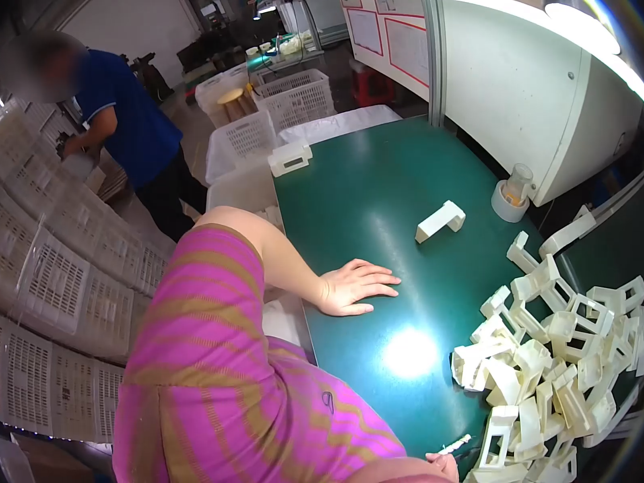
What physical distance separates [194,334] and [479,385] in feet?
1.31

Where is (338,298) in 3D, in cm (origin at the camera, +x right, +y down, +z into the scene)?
(3.0, 10.1, 43.1)

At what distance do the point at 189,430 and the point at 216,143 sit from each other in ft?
4.53

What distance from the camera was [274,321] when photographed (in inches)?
21.15

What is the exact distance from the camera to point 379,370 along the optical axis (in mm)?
379

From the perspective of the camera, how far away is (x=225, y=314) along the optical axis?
0.471ft

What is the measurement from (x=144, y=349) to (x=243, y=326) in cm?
6.9

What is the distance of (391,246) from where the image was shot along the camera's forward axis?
501 mm

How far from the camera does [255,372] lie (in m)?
0.13

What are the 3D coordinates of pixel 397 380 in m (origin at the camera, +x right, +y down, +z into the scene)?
(0.134, 0.235, 0.360)

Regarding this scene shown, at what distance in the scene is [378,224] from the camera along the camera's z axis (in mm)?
536

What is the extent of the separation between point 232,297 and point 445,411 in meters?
0.40

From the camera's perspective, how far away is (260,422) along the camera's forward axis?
0.11 meters

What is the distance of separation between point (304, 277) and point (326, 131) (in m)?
0.84

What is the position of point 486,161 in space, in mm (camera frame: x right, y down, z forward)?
(468, -224, 557)

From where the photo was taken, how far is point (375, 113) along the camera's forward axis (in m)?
1.04

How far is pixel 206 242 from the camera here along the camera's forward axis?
0.659ft
